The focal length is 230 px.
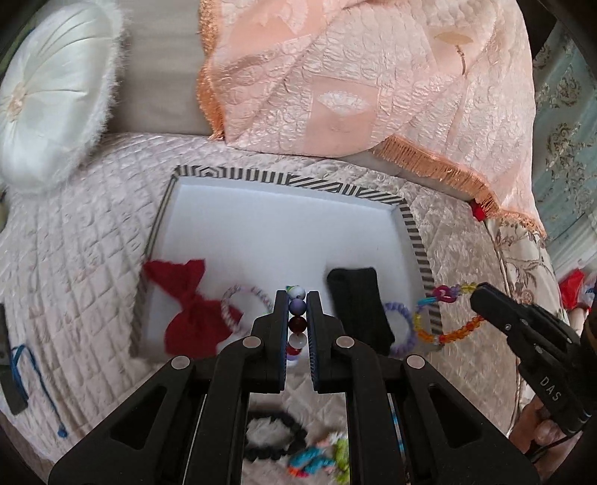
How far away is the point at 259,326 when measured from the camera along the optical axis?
94 millimetres

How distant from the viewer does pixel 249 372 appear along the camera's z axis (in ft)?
0.233

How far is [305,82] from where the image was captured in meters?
0.284

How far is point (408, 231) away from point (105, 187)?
46.4 centimetres

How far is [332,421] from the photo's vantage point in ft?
0.598

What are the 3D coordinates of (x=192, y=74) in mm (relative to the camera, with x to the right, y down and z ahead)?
(-172, -284, 277)

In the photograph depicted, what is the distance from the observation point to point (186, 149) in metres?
0.332

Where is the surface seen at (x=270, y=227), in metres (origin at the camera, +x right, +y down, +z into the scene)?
(-0.031, -0.022, 0.280)

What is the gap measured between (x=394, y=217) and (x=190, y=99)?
1.322 ft

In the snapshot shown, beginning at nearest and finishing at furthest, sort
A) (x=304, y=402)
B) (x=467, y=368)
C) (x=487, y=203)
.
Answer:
1. (x=304, y=402)
2. (x=467, y=368)
3. (x=487, y=203)

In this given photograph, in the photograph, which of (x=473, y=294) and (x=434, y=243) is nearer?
(x=473, y=294)

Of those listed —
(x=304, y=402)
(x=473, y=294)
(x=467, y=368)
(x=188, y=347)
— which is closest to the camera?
(x=473, y=294)

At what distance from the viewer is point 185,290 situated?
0.198 meters

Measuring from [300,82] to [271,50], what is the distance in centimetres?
7.2

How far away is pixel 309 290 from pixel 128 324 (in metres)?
0.203

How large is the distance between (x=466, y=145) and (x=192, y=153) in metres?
0.492

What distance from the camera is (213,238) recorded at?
253 mm

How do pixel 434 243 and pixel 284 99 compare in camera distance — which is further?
pixel 434 243

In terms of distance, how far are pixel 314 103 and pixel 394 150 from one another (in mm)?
160

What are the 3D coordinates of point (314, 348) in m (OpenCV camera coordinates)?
(0.007, 0.039, 0.080)

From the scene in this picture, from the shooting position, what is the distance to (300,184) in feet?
0.976

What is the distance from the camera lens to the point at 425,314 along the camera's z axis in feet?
0.831

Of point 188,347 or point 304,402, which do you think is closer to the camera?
point 188,347
